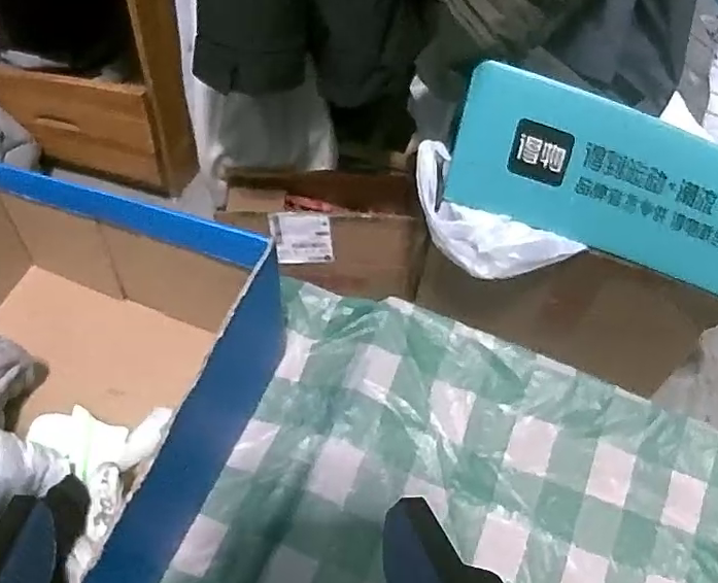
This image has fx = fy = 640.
<question>If I'm looking through this camera, how far away is the spot at (116, 168)? Use a full sentence.</question>
<answer>The camera is separated from the spot at (116, 168) by 0.961m.</answer>
<question>In this photo, does the spot at (545, 163) lie less than 1m from the point the shot was taken from?</question>
<answer>yes</answer>
<question>Find how much deeper the spot at (156, 193) is than the spot at (640, 472) in this image. Use a full sentence.</question>
<answer>The range offset of the spot at (156, 193) beyond the spot at (640, 472) is 0.633m.</answer>
<question>i need the depth for the spot at (672, 92)
Use a full sentence.</question>
<answer>The distance from the camera to the spot at (672, 92) is 0.482m.</answer>
<question>Need depth of the spot at (519, 32) from the camera. Use a full sentence.</question>
<answer>The z-distance from the camera to the spot at (519, 32) is 0.482m.</answer>
